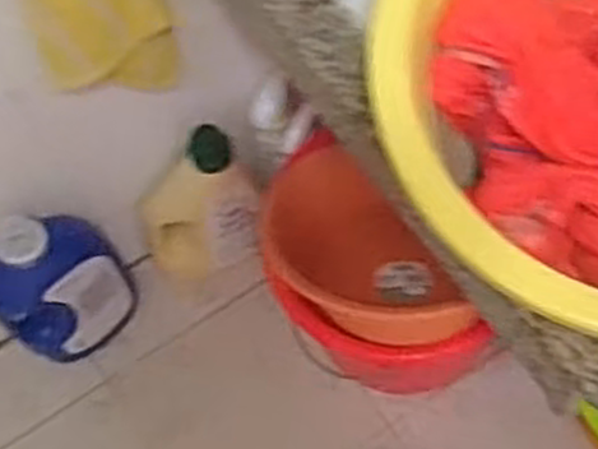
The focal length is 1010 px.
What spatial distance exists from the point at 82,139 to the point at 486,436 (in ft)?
2.292

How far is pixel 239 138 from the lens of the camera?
4.774 ft

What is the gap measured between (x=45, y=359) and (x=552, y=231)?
3.487 feet

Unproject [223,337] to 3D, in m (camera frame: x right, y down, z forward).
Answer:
(-0.109, 0.167, 1.506)

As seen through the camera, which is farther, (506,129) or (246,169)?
(246,169)

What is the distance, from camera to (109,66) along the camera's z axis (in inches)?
44.51

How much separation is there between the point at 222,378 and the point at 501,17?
0.892 meters

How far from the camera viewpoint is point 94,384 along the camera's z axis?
1.545m

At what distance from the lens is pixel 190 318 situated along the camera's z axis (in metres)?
1.532

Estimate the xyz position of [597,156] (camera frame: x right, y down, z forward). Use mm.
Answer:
(203, -47, 672)

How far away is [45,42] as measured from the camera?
1.110 metres

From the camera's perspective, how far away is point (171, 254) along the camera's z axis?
1546 mm

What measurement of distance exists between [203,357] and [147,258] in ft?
0.596

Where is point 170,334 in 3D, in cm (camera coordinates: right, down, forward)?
(-19.0, 16.6, 153.9)

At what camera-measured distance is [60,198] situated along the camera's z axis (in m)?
1.455

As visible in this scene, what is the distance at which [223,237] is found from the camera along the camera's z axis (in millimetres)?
1516

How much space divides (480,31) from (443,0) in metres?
0.035

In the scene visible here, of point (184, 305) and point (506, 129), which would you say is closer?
point (506, 129)

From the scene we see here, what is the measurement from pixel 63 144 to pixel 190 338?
0.345 m

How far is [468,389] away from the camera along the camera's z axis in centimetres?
147.8
